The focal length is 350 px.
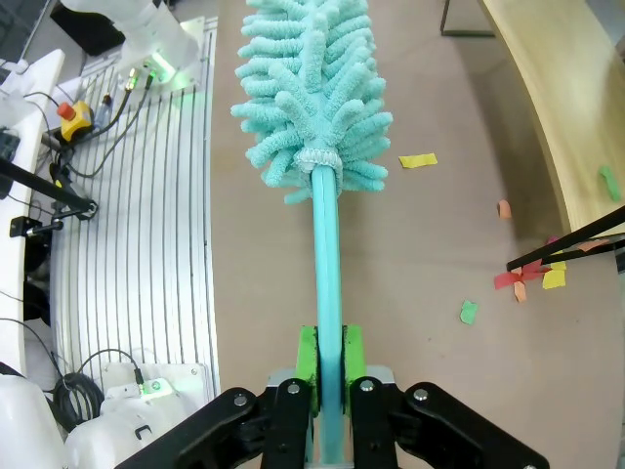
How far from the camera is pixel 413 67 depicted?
1.611 feet

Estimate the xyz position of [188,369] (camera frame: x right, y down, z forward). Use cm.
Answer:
(-21.8, 22.8, 57.9)

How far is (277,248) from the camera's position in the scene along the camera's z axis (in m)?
0.465

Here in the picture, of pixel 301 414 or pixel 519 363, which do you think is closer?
pixel 301 414

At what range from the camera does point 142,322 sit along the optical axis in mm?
620

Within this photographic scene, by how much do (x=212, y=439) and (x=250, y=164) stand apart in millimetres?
447

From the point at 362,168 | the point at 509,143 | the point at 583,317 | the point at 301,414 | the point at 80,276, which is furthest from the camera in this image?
the point at 80,276

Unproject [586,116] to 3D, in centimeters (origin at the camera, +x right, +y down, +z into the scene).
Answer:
(29.6, -13.5, 27.7)

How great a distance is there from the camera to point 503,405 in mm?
379

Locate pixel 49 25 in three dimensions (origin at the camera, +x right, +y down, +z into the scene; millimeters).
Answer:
(-2270, -1881, 2009)

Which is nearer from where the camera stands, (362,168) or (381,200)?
(362,168)

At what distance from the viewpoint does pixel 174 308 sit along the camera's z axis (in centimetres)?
61.6

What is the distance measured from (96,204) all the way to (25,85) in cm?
49.2

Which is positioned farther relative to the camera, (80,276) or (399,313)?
(80,276)

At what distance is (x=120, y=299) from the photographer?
636mm

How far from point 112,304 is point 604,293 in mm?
870

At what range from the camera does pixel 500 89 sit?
1.523 feet

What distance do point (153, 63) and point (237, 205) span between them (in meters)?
0.451

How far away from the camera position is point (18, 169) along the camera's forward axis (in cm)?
38.6

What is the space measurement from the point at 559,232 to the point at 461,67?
0.966 ft

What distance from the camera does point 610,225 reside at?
197 millimetres

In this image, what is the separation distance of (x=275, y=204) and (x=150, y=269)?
32.6 cm

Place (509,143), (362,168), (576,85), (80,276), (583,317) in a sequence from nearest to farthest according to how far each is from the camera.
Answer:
(362,168)
(576,85)
(583,317)
(509,143)
(80,276)
